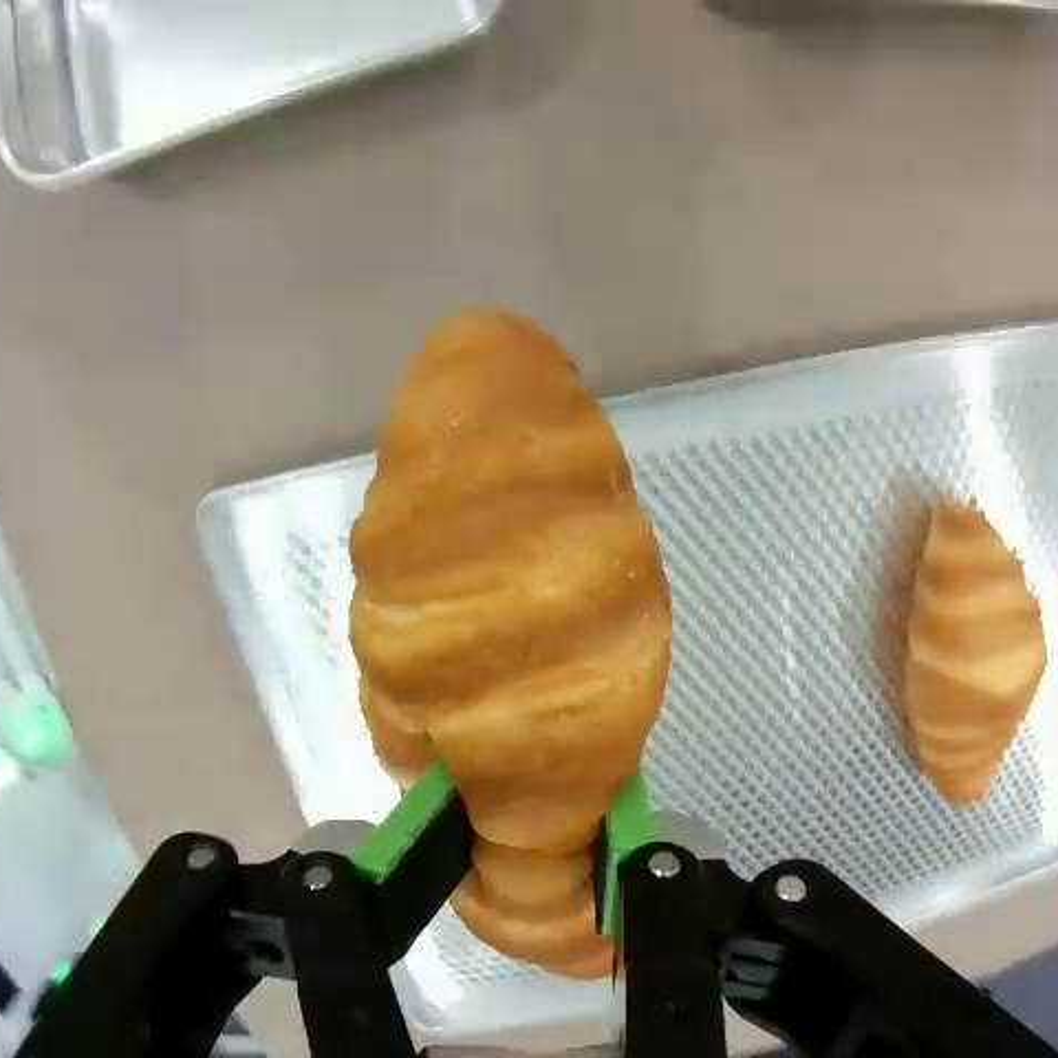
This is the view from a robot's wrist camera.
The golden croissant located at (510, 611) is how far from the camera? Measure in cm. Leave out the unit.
11

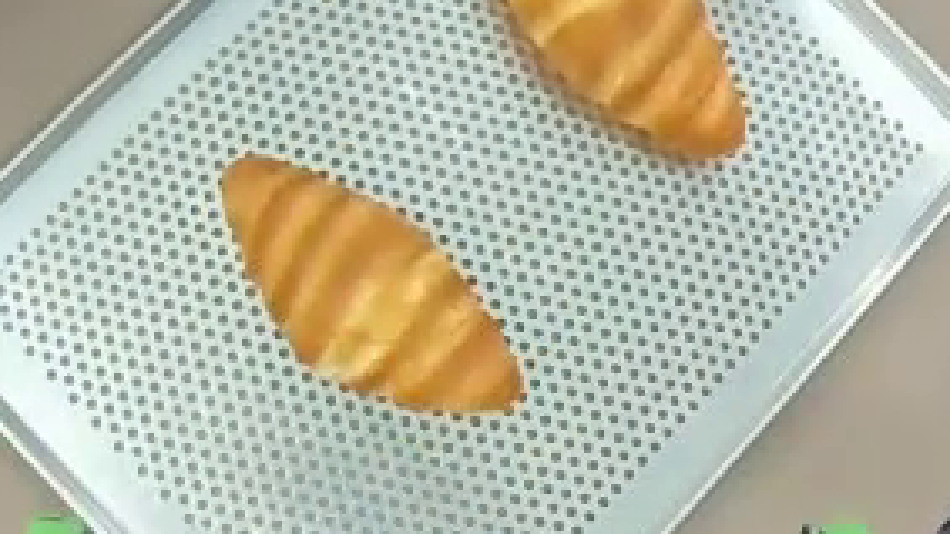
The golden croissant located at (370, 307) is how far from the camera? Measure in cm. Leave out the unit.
46

